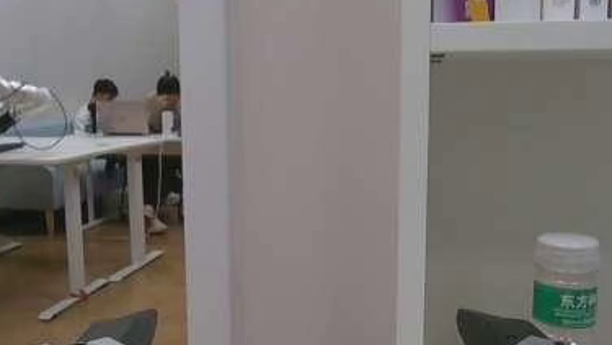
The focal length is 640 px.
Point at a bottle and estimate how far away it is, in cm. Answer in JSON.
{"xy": [568, 259], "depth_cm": 42.1}
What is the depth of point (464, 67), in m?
0.625
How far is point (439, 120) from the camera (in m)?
0.637
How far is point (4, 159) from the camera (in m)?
2.918
